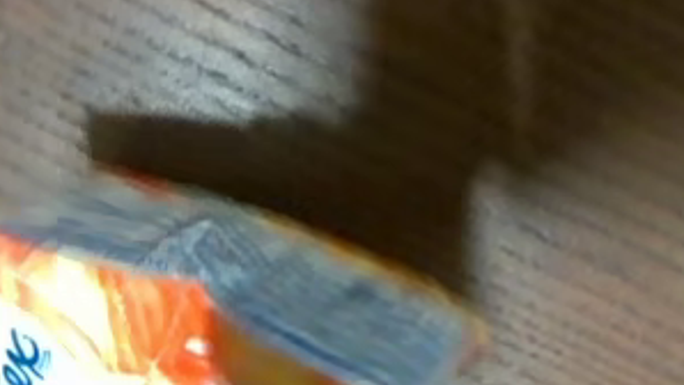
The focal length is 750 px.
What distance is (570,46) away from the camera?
0.10 metres

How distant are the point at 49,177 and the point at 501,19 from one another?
76 mm

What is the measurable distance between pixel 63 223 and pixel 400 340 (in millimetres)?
55

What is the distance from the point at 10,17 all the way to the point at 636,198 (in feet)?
0.32

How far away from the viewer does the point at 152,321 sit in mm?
106

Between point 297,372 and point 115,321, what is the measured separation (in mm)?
28

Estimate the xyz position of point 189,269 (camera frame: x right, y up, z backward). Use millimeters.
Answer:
(-22, -11, -106)

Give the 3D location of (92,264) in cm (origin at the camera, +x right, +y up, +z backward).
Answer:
(-3.6, -1.1, -10.8)

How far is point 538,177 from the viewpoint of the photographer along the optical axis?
0.11 m

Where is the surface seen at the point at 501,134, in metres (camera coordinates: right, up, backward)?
(0.023, 0.009, -0.109)

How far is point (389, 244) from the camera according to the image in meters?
0.12

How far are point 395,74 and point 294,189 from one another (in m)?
0.02

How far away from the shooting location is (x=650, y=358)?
12.3 centimetres

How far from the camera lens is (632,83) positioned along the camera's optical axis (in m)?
0.10

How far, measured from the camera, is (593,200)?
113 millimetres

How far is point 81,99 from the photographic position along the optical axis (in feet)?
0.38

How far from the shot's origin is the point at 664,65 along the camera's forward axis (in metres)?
0.10

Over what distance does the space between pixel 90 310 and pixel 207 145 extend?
3.0 centimetres
